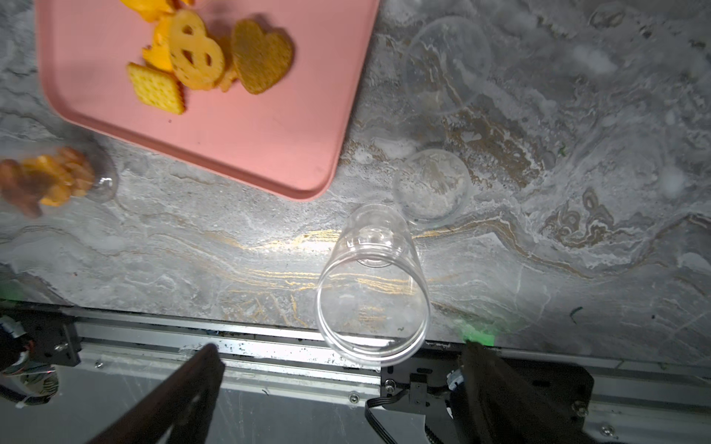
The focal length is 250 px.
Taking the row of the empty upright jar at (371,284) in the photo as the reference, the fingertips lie below it.
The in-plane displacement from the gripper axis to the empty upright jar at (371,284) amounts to 0.03 meters to the right and 0.08 meters down.
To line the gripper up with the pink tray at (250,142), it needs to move 0.09 meters to the left.
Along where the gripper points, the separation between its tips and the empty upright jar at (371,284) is 0.14 meters.
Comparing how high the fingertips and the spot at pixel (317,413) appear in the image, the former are higher.
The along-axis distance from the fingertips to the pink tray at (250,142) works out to 0.18 meters.
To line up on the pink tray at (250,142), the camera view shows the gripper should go up.
